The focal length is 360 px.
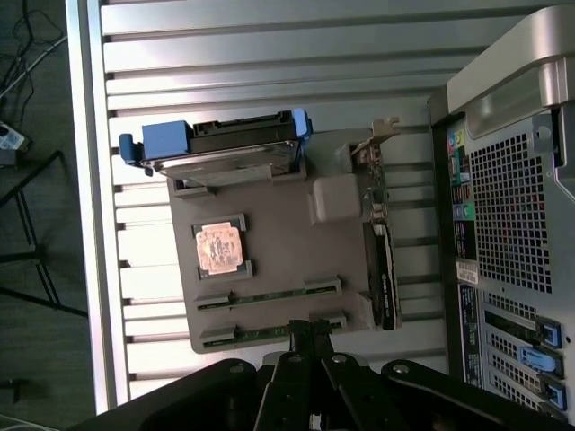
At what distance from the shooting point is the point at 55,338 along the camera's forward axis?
46.74 inches

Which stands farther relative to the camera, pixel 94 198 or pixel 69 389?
pixel 69 389

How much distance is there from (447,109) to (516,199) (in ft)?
0.351

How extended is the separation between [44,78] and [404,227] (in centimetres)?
133.7

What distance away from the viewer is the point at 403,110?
1.217 ft

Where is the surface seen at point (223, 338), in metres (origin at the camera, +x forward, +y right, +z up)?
(0.341, -0.061, -0.115)

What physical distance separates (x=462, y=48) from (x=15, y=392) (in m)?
1.559

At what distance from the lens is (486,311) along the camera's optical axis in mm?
341

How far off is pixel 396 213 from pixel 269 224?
13.4 centimetres

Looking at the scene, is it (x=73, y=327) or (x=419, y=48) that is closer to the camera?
(x=419, y=48)

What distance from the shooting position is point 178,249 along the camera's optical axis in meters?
0.362

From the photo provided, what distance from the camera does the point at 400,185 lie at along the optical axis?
37.3 cm

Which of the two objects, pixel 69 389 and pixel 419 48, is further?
pixel 69 389

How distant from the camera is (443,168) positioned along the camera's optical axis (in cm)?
35.3

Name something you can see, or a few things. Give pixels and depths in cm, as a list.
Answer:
- outer ram stick (255, 334): 35.3 cm
- hard drive (230, 157): 22.4 cm
- expansion card (382, 268): 29.0 cm
- square processor (219, 247): 34.9 cm
- grey parts holder (287, 243): 36.2 cm

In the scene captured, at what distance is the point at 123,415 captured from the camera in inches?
3.03

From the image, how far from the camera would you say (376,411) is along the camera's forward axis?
77 mm

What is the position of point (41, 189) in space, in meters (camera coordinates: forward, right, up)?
(1.174, -0.821, 0.104)
